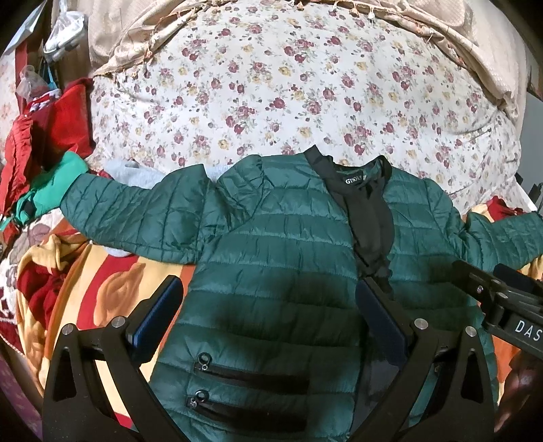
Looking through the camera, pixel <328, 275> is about 25 centimetres away.
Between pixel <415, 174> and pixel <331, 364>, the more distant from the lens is pixel <415, 174>.
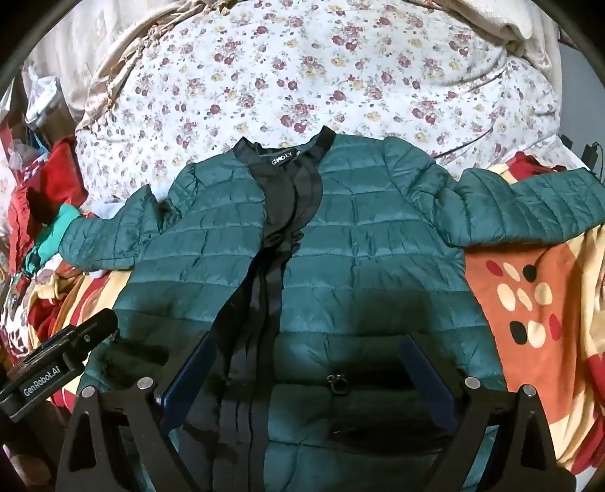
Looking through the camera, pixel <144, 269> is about 28 centimetres away.
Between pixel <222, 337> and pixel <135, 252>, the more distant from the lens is pixel <135, 252>.
